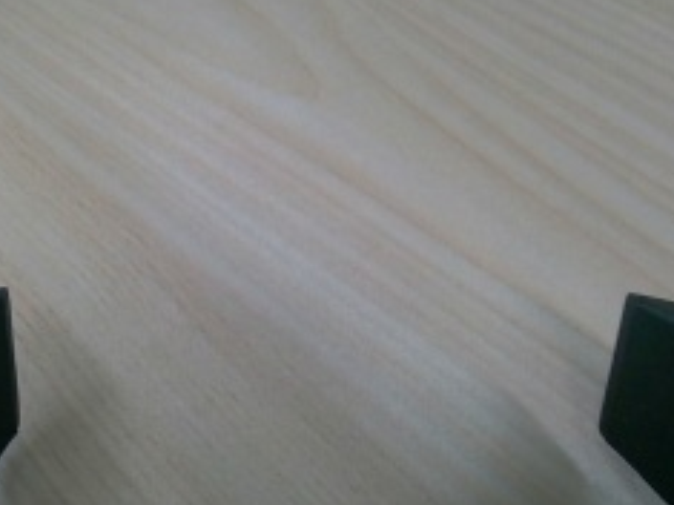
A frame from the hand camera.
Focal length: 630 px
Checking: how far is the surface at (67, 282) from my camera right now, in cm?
Around 10.7 centimeters.
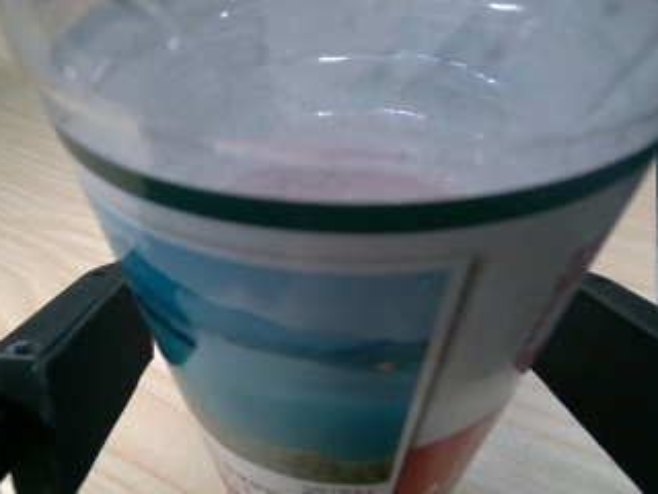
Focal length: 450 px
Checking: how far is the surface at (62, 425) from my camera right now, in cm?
Around 6.0 centimeters.
